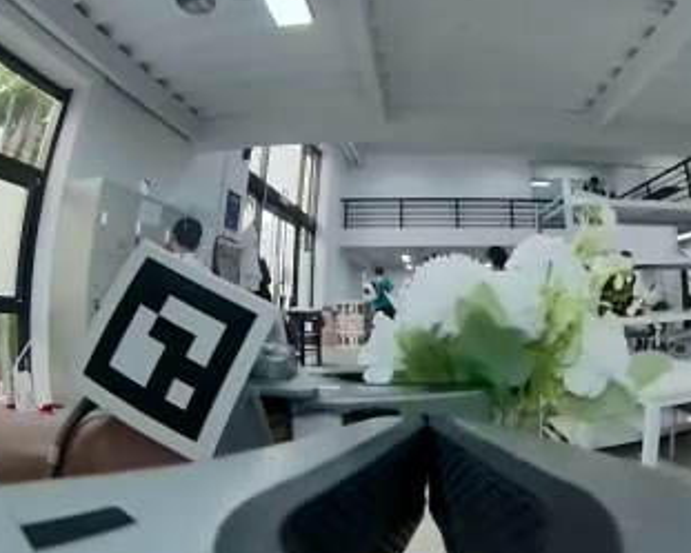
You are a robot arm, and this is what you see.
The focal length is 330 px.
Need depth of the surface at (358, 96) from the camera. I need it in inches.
approximately 107.1 inches
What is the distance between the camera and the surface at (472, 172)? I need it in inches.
approximately 174.7 inches
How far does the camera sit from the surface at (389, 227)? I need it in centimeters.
approximately 480.7 centimeters
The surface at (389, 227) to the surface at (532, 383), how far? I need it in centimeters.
approximately 473.8 centimeters
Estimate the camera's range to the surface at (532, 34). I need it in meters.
approximately 1.651 meters
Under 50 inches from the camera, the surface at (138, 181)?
no
